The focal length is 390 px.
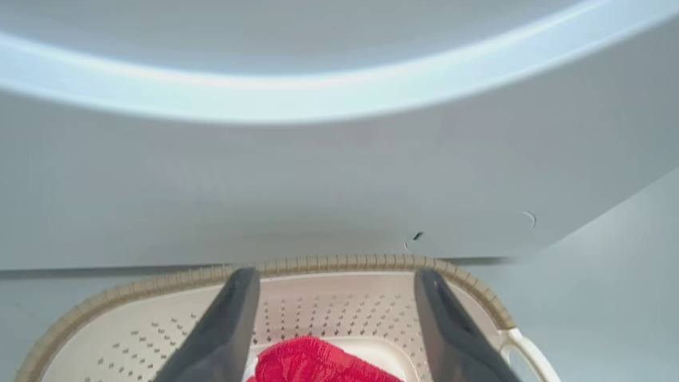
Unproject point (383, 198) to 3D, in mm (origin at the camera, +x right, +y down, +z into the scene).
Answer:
(27, 5, 241)

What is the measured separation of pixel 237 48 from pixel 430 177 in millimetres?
125

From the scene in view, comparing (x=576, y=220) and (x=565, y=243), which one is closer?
(x=576, y=220)

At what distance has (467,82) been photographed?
0.163 m

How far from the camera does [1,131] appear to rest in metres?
0.158

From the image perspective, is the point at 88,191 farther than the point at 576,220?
No

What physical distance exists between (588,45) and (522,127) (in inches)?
1.91

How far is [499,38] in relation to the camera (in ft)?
0.516

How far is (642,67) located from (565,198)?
130 mm

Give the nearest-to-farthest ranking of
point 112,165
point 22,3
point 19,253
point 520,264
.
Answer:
1. point 22,3
2. point 112,165
3. point 19,253
4. point 520,264

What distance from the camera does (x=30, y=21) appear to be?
137 mm

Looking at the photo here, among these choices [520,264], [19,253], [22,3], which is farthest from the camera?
[520,264]

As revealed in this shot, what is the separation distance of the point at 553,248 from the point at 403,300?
0.868 ft

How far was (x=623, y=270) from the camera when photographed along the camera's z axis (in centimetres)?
43.2

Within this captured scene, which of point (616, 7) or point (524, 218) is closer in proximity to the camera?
point (616, 7)

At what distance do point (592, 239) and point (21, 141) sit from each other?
52.1 centimetres

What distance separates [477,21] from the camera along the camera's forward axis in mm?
153

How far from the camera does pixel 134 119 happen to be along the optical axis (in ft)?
0.525

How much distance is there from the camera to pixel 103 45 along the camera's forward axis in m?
0.148

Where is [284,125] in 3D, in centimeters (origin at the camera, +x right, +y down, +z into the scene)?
(-2.4, -2.8, 17.2)

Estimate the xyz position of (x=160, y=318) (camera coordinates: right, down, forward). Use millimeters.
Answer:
(-103, 74, 222)

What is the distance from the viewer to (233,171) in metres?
0.199

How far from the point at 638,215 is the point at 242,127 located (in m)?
0.524
